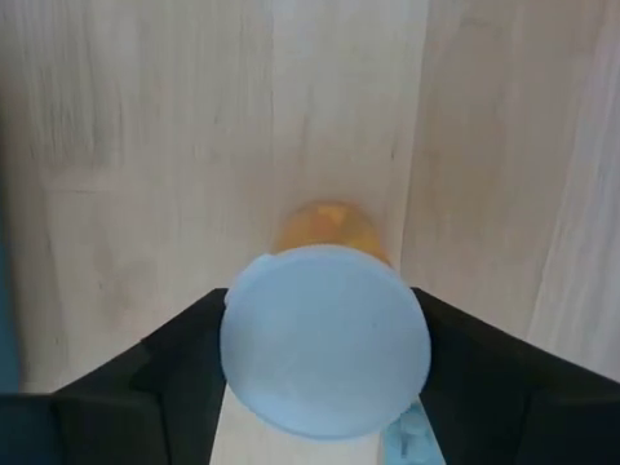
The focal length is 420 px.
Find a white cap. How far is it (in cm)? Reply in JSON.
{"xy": [326, 348], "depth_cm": 8.5}
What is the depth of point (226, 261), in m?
0.161
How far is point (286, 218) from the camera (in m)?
0.152
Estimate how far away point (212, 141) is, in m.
0.148
